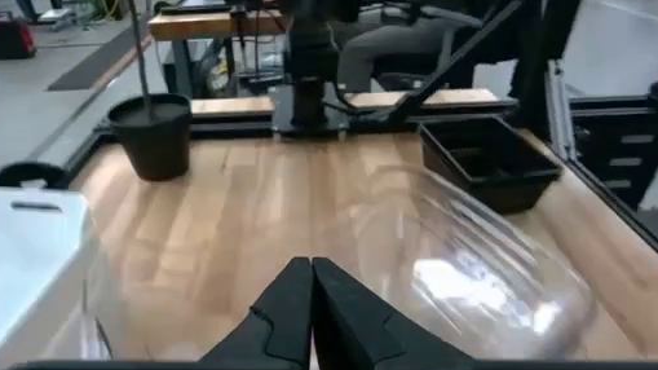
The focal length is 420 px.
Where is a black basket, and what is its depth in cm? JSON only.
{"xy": [480, 155], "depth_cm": 61.1}
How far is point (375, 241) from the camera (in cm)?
49.5
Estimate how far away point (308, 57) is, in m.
0.66
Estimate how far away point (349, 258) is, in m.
0.47
